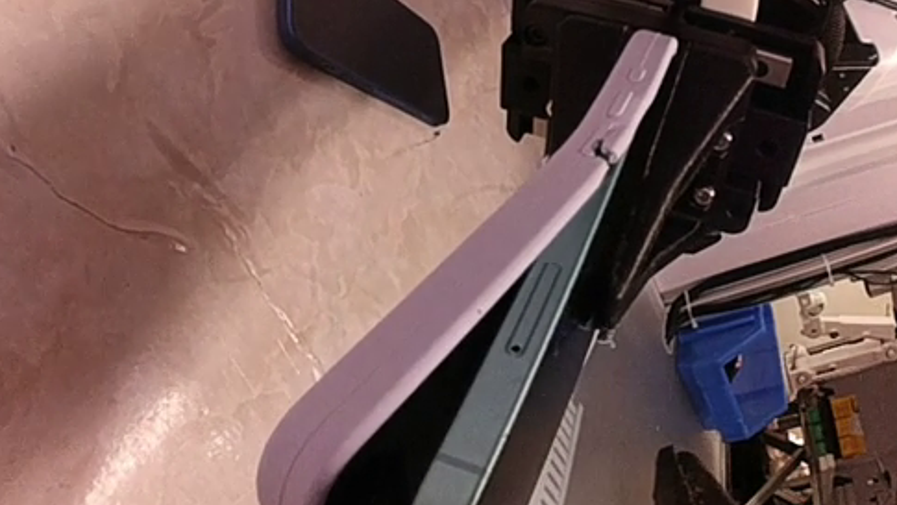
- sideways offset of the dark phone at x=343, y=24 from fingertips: left: 9.1 centimeters
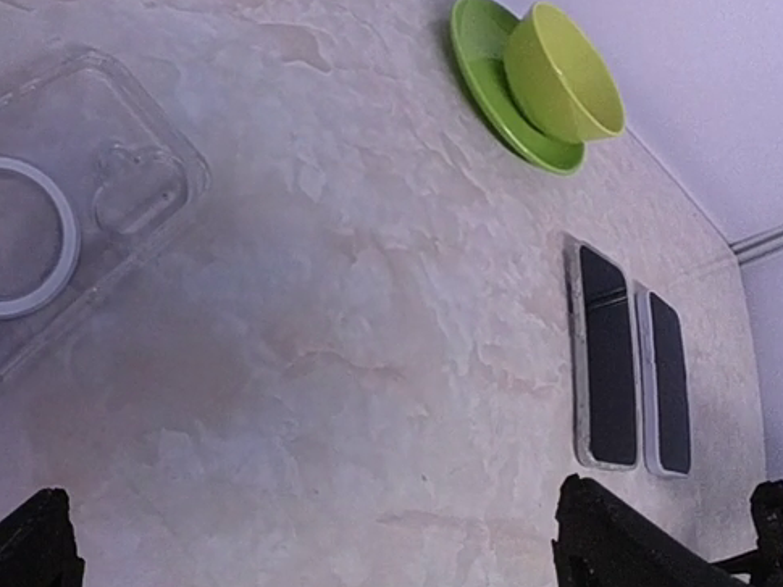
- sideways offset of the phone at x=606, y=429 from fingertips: right: 18.4 centimeters
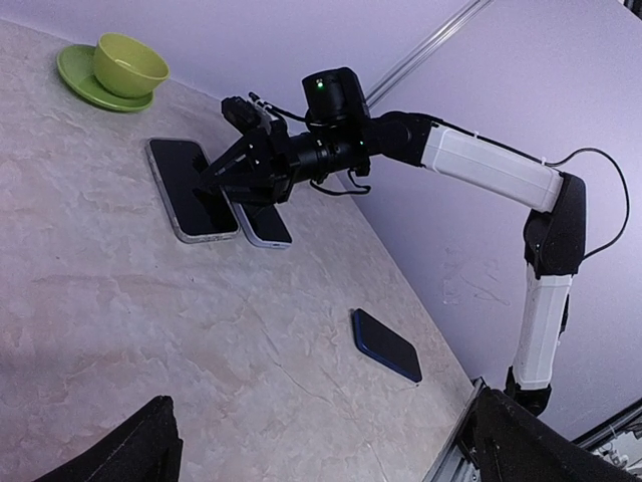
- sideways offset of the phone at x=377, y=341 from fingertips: right: 7.6 centimeters
